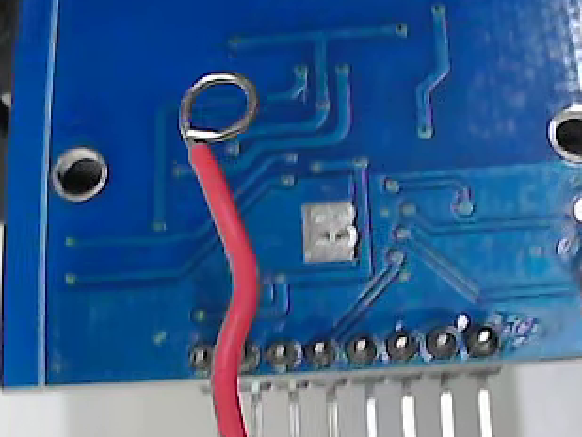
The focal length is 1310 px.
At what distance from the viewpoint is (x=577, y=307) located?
0.555 ft

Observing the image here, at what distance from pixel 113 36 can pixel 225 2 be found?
18 millimetres

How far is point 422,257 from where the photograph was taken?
0.572 ft

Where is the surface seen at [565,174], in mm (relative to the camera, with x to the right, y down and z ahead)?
(37, -6, 175)

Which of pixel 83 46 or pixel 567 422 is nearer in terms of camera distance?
pixel 83 46

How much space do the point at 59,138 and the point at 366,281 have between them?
0.051 meters

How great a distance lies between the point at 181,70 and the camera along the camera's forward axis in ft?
0.621

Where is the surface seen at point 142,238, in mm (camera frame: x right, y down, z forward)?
(-21, 3, 181)

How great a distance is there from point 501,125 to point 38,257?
6.8 cm

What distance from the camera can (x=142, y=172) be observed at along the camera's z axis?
18.5 centimetres

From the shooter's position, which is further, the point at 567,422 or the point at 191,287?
the point at 567,422

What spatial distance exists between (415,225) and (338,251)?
0.036 ft

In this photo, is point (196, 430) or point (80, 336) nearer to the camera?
point (80, 336)

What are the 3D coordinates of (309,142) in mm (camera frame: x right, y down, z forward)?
(3, -11, 182)

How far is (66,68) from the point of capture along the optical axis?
0.631ft

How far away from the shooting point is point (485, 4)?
0.186m

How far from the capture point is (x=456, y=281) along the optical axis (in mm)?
173

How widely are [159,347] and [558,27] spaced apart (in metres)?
0.073

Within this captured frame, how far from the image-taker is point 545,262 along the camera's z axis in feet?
0.564

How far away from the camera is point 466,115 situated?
18.0 cm

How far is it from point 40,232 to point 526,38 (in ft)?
0.246
